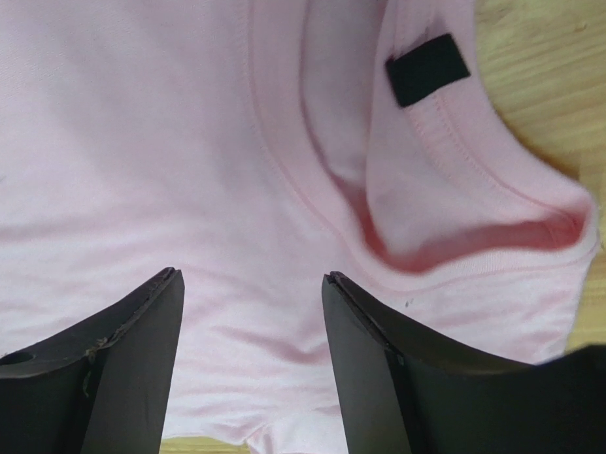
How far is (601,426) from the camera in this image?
1.44 inches

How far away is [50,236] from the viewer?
0.644 ft

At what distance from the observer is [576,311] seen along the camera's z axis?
0.644 feet

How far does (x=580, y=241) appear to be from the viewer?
0.535 feet

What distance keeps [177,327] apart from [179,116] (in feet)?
0.25

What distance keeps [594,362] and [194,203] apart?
15.7 cm

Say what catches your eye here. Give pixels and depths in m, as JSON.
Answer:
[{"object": "collar", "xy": [478, 237], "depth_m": 0.167}]

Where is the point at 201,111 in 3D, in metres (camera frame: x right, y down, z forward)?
(-0.036, -0.041, 0.147)

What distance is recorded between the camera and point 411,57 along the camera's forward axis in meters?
0.13

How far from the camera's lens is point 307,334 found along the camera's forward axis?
23.5 cm

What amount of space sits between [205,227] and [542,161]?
0.428 ft

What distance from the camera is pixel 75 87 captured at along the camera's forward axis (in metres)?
0.14

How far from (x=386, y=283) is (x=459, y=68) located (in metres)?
0.09

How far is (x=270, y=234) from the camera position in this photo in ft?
0.61

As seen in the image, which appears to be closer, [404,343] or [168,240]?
[404,343]

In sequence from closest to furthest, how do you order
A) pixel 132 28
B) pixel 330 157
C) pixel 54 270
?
1. pixel 132 28
2. pixel 330 157
3. pixel 54 270

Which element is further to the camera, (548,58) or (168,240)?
(168,240)

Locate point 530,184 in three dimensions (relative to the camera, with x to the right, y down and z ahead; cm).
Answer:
(7.6, -1.4, 15.0)
